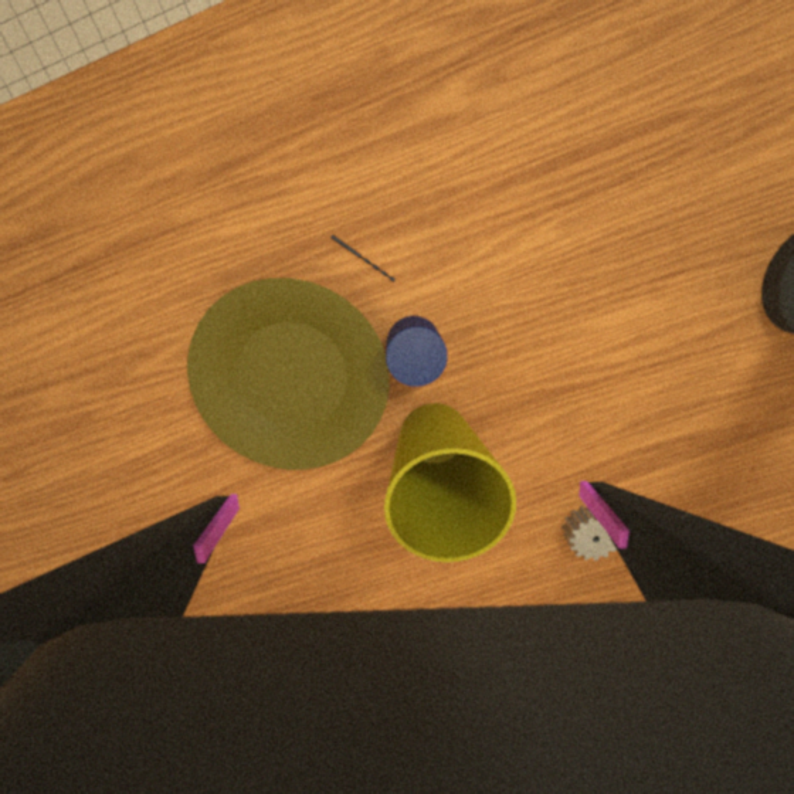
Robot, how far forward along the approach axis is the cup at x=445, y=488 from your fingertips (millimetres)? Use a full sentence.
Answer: Along where the gripper points, the separation between its tips and the cup at x=445, y=488 is 195 mm.
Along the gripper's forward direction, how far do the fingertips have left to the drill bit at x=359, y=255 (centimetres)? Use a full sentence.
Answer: Projected onto the approach axis, the distance from the fingertips to the drill bit at x=359, y=255 comes to 22.3 cm.
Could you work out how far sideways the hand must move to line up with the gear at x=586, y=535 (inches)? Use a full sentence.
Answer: The side offset from the fingertips to the gear at x=586, y=535 works out to 6.5 in right.
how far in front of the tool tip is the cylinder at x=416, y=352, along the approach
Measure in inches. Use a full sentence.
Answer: The cylinder at x=416, y=352 lies ahead of the gripper tips, along the gripper axis, by 7.1 in.
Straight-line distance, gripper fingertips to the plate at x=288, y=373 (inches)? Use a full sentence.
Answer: The gap between the jaw tips and the plate at x=288, y=373 is about 9.6 in.
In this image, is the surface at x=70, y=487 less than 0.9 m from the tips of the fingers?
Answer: yes
